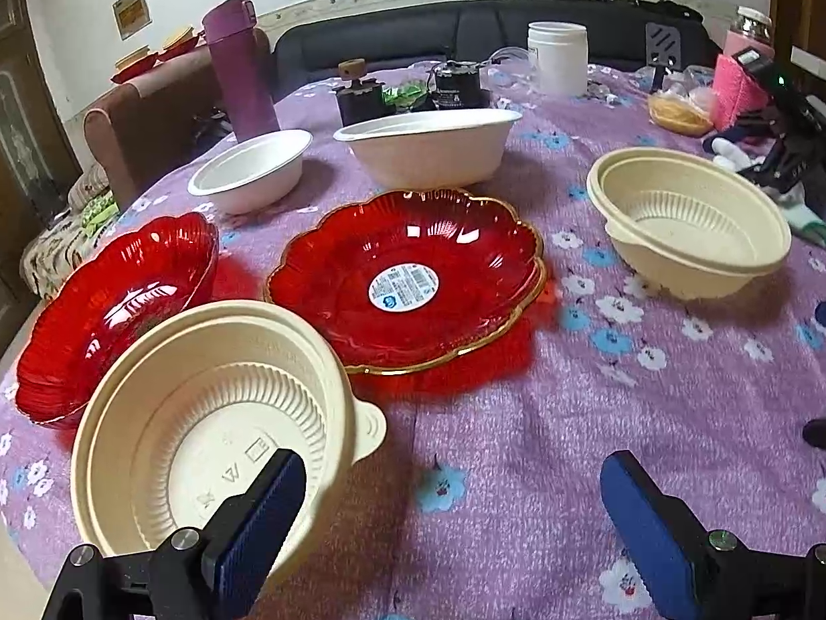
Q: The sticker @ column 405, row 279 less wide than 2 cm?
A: No
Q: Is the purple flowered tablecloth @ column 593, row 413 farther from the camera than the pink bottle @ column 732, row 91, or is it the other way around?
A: pink bottle
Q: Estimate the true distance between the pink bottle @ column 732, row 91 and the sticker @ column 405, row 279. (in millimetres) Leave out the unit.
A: 474
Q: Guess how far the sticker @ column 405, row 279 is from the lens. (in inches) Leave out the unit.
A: 10.1
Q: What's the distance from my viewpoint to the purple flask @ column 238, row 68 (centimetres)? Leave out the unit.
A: 37.9
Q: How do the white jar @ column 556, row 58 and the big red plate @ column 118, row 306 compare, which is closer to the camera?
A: big red plate
